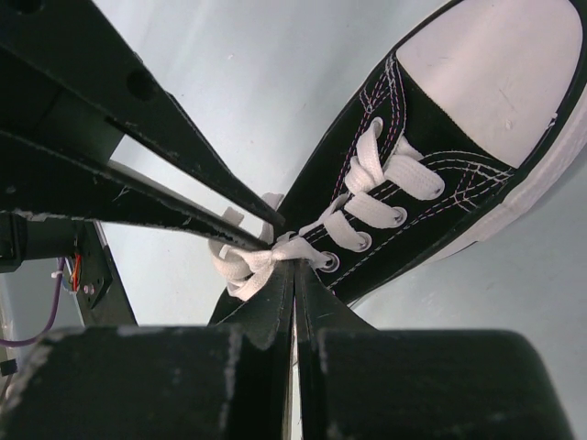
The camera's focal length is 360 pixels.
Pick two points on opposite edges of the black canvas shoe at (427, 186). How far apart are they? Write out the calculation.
Real size ≈ 8.6 cm
Edge pixels: (343, 108), (485, 239)
Size in pixels = √((485 − 343)² + (239 − 108)²) = 193 px
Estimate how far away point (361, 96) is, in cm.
16.3
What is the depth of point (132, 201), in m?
0.11
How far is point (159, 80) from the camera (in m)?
0.34
